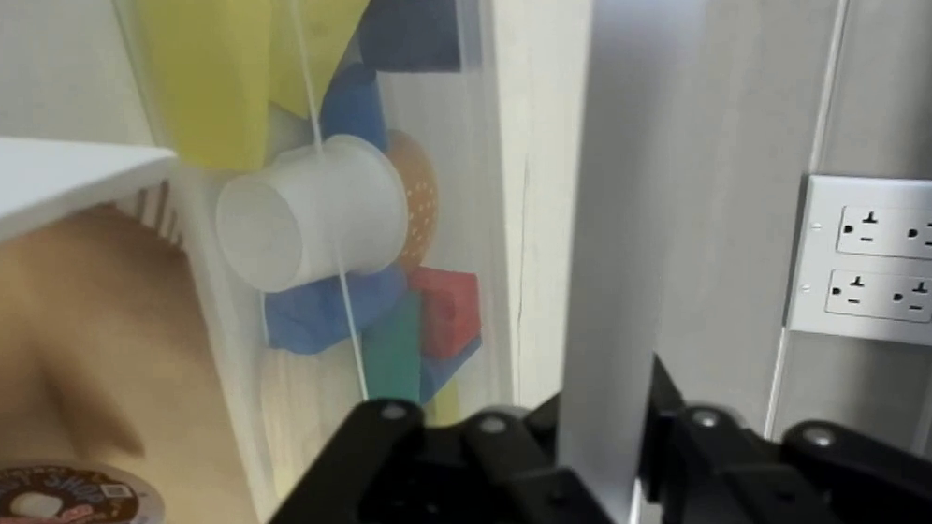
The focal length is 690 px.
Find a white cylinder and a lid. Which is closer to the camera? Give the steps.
White cylinder: pixel (317, 206), depth ~ 21.3 cm
Lid: pixel (35, 519), depth ~ 14.9 cm
Compare the depths: 14.9 < 21.3
Answer: lid
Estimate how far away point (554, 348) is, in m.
0.593
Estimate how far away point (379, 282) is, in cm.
26.7
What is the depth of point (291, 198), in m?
0.206
